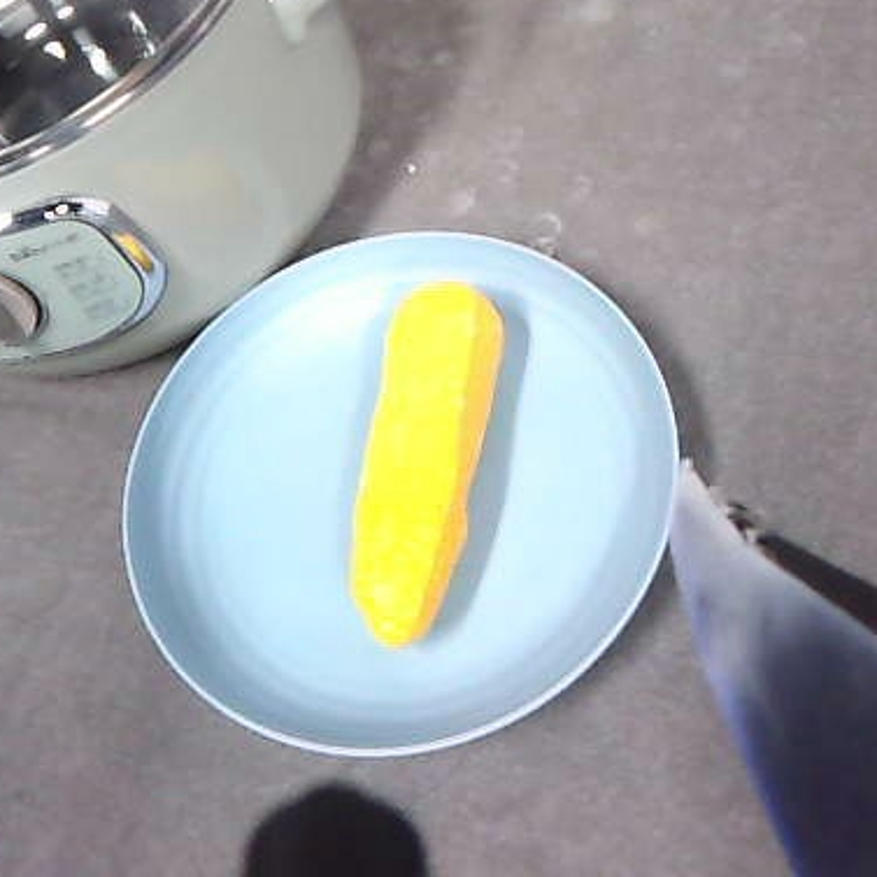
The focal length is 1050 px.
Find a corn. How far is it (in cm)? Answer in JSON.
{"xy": [426, 459], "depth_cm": 35.0}
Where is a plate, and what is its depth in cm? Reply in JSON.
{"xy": [233, 578], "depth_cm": 38.4}
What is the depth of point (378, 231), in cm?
46.6
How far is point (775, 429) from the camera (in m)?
0.36
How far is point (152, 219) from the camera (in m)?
0.39
